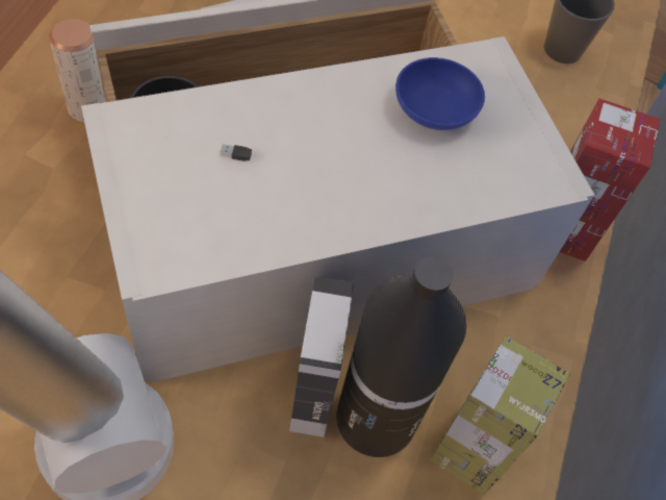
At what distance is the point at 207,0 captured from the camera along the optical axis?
1.210 metres

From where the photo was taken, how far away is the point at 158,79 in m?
0.946

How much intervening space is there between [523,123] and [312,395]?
36.9 centimetres

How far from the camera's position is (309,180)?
824 millimetres

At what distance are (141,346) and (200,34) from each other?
0.385 metres

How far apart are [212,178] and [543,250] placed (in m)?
0.373

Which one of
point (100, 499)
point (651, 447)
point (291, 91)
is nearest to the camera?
point (100, 499)

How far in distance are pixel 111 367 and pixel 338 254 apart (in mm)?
232

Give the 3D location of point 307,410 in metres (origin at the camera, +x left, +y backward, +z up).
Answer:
(0.025, -0.824, -0.159)

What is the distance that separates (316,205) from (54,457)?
330mm

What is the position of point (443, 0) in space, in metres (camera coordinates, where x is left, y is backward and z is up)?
(-0.168, -1.260, 0.378)

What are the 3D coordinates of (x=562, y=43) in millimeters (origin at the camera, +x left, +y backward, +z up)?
(-326, -1179, 293)

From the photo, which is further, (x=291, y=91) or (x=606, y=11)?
(x=606, y=11)

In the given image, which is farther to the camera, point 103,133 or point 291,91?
point 291,91

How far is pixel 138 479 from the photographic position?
0.804m

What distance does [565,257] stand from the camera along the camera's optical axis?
103.2cm

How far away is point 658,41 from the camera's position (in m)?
2.435

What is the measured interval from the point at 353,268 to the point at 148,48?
1.230ft

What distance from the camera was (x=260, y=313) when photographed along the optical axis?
0.834 metres

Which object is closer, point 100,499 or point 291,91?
point 100,499

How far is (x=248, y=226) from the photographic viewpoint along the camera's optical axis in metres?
0.789

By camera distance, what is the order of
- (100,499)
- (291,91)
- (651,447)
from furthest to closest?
(651,447), (291,91), (100,499)

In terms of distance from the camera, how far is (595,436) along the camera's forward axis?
1.187 m
